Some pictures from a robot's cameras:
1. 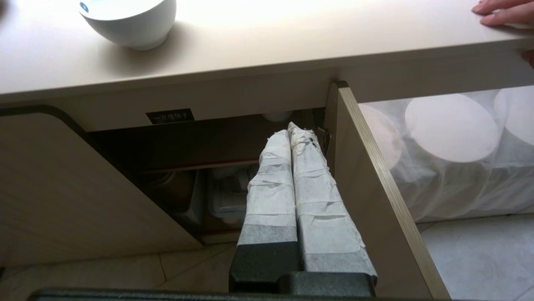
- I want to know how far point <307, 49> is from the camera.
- Approx. 12.8 inches.
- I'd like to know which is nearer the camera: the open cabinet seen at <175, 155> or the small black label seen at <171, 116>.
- The small black label.
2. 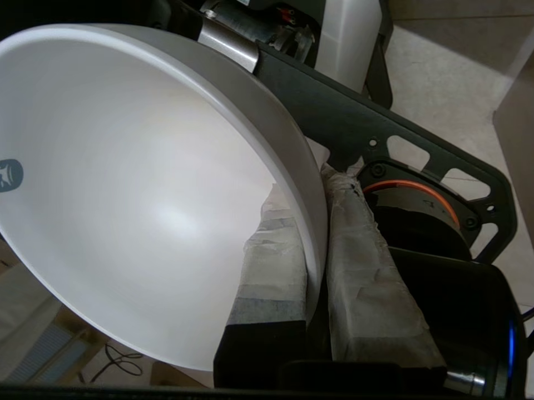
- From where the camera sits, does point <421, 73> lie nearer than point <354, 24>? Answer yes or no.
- No.
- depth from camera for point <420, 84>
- Approx. 28.6 inches.
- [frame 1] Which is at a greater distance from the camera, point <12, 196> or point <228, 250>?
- Point <228, 250>.
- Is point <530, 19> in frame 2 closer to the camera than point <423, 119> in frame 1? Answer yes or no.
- Yes.
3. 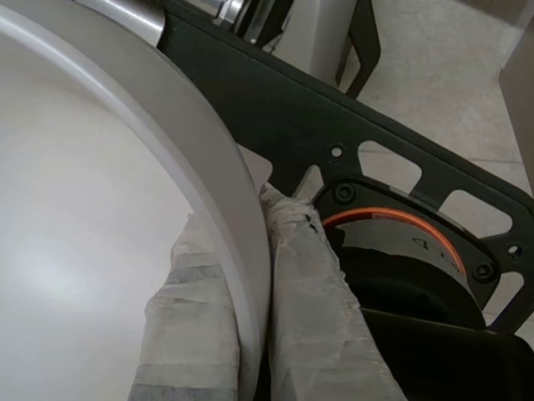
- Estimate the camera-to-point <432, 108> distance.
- Approx. 39.4 inches.
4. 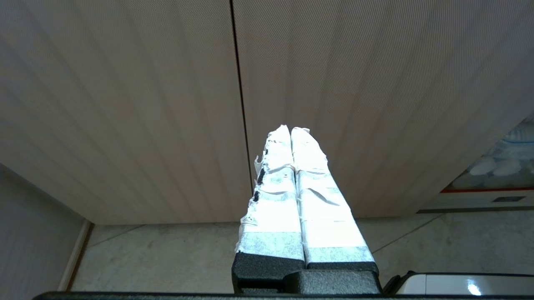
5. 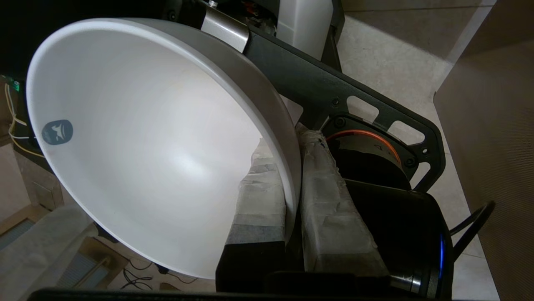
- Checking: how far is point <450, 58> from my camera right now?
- Approx. 22.3 inches.
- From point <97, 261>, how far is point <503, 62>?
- Approx. 68.1 inches.
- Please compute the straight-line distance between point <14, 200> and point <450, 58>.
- Approx. 86.7 inches.
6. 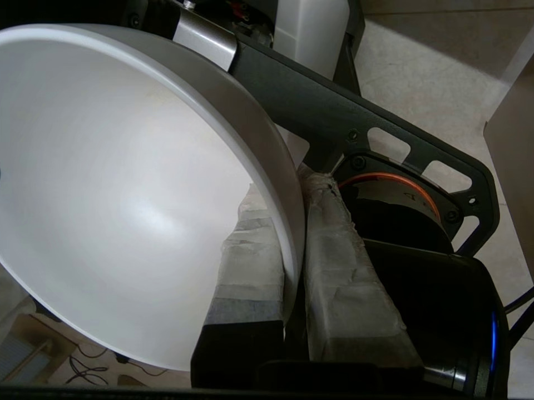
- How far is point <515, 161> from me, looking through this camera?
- Approx. 17.1 inches.
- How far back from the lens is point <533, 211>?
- Approx. 14.2 inches.
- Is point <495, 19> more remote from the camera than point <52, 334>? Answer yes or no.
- No.
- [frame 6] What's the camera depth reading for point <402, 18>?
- Approx. 22.9 inches.
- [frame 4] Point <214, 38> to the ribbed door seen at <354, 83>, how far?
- Approx. 6.7 inches.
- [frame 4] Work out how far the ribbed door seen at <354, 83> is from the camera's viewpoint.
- Approx. 12.7 inches.
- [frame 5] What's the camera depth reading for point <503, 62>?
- Approx. 14.8 inches.
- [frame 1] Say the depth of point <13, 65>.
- Approx. 13.2 inches.
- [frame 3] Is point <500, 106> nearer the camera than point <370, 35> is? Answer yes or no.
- No.
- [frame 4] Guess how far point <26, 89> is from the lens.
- Approx. 12.3 inches.
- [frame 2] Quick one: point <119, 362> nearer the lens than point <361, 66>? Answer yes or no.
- No.
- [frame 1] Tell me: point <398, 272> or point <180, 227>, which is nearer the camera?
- Point <398, 272>.
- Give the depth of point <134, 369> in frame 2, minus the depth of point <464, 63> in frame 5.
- 43.2 inches.
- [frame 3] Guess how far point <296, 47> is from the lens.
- Approx. 30.3 inches.
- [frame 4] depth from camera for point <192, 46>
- Approx. 10.7 inches.
